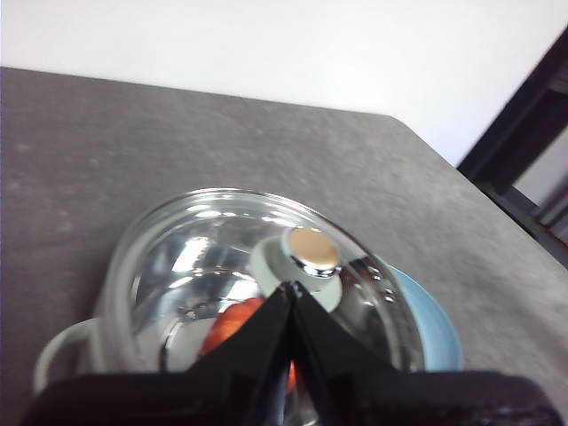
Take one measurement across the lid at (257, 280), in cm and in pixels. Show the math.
Physical size ≈ 23.5 cm
Endpoints: (106, 280), (395, 280)
Apparent size = 395 - 106 = 289 px
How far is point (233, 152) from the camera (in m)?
0.683
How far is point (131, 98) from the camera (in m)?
0.676
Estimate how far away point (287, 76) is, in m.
0.883
